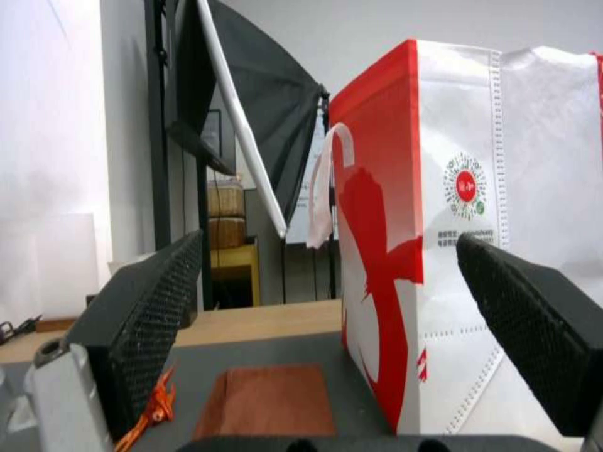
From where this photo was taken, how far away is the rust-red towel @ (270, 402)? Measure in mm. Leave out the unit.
404
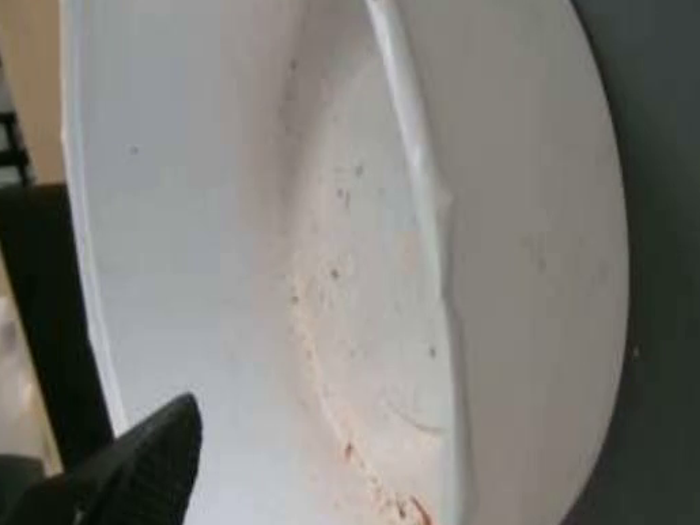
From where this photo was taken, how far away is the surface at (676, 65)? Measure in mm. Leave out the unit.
193
